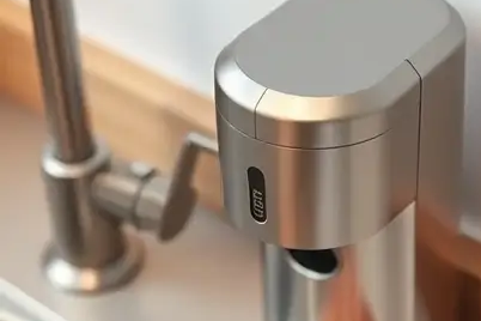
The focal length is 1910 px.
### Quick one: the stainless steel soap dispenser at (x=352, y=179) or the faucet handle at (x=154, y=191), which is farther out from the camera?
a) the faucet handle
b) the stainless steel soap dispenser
a)

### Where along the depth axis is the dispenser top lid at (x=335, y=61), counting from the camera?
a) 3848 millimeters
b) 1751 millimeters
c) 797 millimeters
c)

